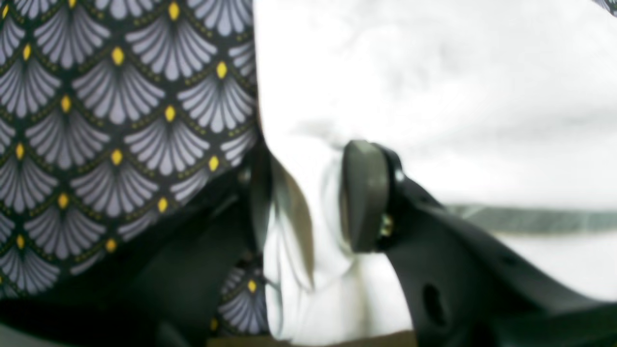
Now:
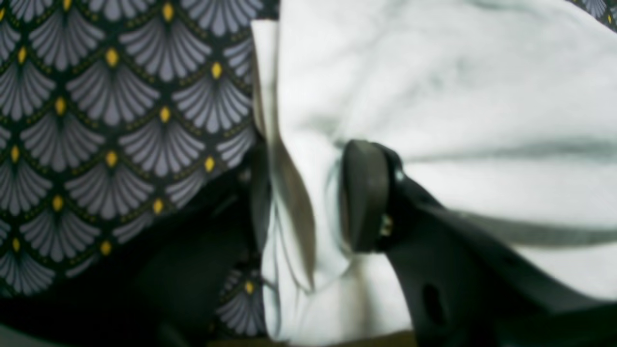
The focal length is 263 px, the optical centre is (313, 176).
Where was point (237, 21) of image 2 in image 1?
[242, 21]
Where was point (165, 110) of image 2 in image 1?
[170, 109]
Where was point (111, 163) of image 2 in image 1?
[116, 161]
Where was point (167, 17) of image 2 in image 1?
[174, 16]
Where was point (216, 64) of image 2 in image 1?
[221, 64]
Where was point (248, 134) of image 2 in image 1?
[251, 134]
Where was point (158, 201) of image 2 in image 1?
[163, 200]
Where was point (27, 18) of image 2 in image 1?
[31, 15]
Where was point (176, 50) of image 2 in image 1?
[181, 49]
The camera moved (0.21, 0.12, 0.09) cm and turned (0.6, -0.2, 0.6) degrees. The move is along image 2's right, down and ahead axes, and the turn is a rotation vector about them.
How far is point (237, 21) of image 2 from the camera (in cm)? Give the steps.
In image 1: (242, 21)
Lens distortion: small
With the camera's turn undone = (242, 21) rotated by (-0.6, 0.2, -0.6) degrees = (242, 26)
Disparity in x = 242 - 237 = 5 px, too small to triangulate
Depth ~ 10.7 cm
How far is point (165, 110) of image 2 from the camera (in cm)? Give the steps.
In image 1: (170, 109)
Lens distortion: small
With the camera's turn undone = (170, 109) rotated by (-0.6, 0.2, -0.6) degrees = (171, 114)
Disparity in x = 171 - 165 = 6 px, too small to triangulate
Depth ~ 10.8 cm
